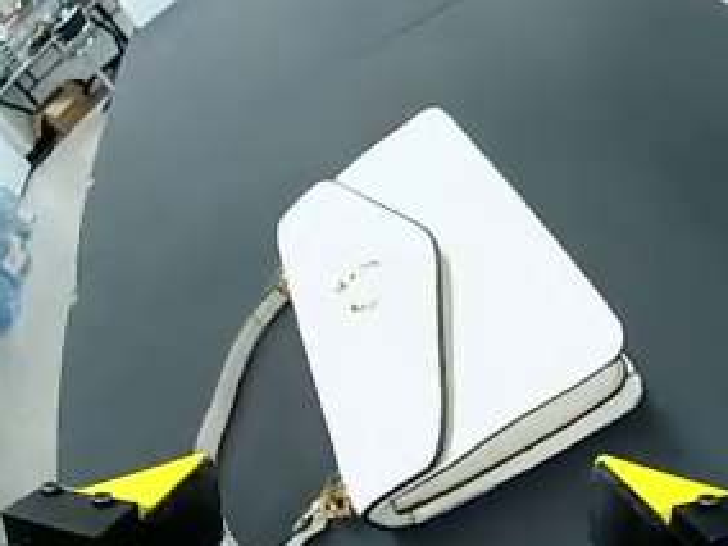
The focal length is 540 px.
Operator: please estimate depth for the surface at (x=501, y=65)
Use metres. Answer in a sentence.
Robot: The estimated depth of the surface at (x=501, y=65) from the camera is 0.422 metres.
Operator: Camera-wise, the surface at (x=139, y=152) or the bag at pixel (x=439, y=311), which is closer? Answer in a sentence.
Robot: Comparing how far the surface at (x=139, y=152) and the bag at pixel (x=439, y=311) are from the camera, the nearer is the bag at pixel (x=439, y=311).
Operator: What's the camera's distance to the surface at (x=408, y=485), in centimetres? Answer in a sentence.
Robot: The distance between the lens and the surface at (x=408, y=485) is 20.4 centimetres.
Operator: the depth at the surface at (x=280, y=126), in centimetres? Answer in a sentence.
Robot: From the viewpoint of this photo, the surface at (x=280, y=126) is 53.7 centimetres away.
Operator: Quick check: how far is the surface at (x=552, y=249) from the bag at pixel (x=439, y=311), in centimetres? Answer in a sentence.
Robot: Measured in 3D, the distance from the surface at (x=552, y=249) to the bag at pixel (x=439, y=311) is 5.7 centimetres.
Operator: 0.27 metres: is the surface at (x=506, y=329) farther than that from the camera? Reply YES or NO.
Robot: NO
